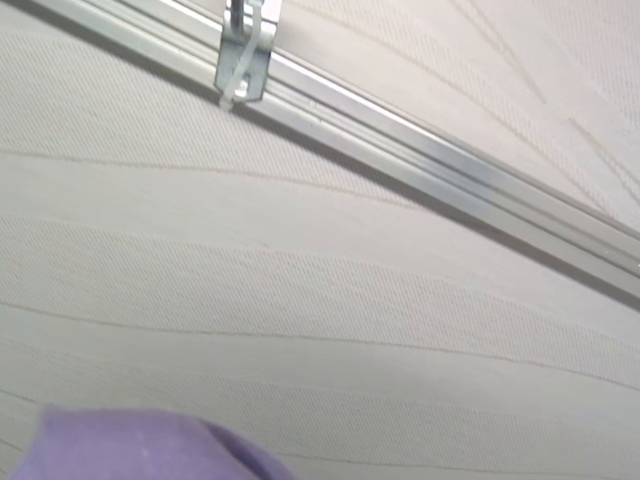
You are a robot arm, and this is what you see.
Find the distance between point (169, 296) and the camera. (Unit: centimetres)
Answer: 40.2 cm.
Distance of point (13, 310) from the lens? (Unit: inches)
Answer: Roughly 15.8 in from the viewpoint.
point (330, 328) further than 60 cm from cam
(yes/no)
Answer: No
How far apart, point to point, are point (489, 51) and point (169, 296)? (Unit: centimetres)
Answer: Straight line: 26.6 cm.
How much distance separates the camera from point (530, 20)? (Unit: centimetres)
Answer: Depth: 34.4 cm.
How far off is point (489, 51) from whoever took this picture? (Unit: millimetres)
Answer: 349 mm from the camera.
